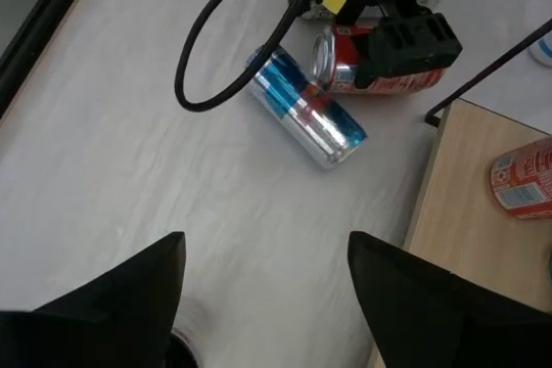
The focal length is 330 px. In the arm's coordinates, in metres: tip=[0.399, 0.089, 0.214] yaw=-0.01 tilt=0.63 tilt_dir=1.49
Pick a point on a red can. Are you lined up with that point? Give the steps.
Red can: at (524, 169)
Where the gripper would land, going straight down: (234, 270)
Gap right in the picture ≈ 0.234 m
Gap up in the picture ≈ 0.077 m
Picture right, in the arm's axes = (cos(yaw), sin(yaw)) = (cos(-0.01), sin(-0.01)) = (1.000, -0.010)
Picture up, in the arm's axes = (-sin(yaw), cos(yaw)) = (0.010, 1.000)
Move = gap right * picture right + gap up * picture up = 0.234 * (1.000, -0.010) + 0.077 * (0.010, 1.000) = (0.235, 0.075) m
New position = tip + move = (0.399, 0.089) + (0.235, 0.075) = (0.634, 0.164) m
Distance to move = sqrt(0.235^2 + 0.075^2) = 0.247 m
Lined up (within 0.02 m)? 0.247 >= 0.02, so no
